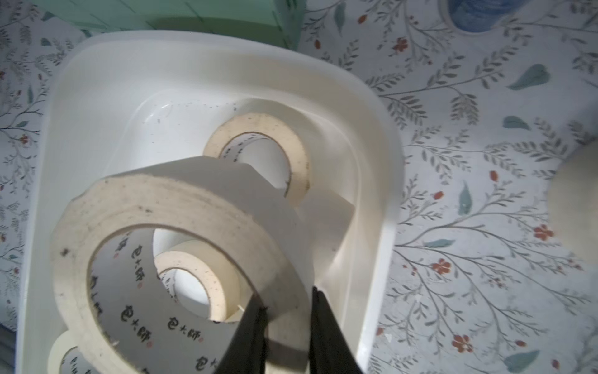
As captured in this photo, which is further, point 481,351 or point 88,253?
point 481,351

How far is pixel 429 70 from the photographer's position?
0.692 ft

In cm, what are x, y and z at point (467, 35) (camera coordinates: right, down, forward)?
(17.2, -13.4, 20.3)

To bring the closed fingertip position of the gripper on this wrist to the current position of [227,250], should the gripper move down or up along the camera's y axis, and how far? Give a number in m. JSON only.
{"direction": "up", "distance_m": 0.028}

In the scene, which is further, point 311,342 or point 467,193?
point 467,193

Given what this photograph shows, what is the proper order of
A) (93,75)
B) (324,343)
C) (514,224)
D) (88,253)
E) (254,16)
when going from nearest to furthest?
1. (324,343)
2. (88,253)
3. (254,16)
4. (514,224)
5. (93,75)

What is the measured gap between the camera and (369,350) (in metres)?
0.145

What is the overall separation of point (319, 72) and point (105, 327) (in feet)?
0.589

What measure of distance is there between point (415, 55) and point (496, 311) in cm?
25.1

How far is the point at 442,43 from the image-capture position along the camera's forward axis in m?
0.207

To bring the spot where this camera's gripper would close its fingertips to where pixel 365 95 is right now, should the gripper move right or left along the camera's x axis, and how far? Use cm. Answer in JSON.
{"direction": "right", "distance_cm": 5.0}

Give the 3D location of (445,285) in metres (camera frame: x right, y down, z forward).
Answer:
(0.161, 0.098, 0.216)

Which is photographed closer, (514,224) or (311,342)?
(311,342)

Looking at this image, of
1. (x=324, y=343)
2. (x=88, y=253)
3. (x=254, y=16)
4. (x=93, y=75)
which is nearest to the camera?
(x=324, y=343)

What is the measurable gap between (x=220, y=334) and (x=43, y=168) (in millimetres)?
255

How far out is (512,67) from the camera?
0.643 feet

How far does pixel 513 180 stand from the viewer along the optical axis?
0.200 metres

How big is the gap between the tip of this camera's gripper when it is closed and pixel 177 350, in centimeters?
6.9

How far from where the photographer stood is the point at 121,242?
105mm

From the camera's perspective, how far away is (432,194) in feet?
0.705

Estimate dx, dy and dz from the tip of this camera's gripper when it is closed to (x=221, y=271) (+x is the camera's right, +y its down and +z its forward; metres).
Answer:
(-0.077, 0.041, 0.138)

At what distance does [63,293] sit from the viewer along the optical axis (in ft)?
0.303

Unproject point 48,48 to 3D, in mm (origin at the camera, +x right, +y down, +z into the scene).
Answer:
(-368, -192, 319)

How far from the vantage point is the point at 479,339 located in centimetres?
21.1

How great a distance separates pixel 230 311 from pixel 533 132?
34.3 cm

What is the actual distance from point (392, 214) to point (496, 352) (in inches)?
8.16

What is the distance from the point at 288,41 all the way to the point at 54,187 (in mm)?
290
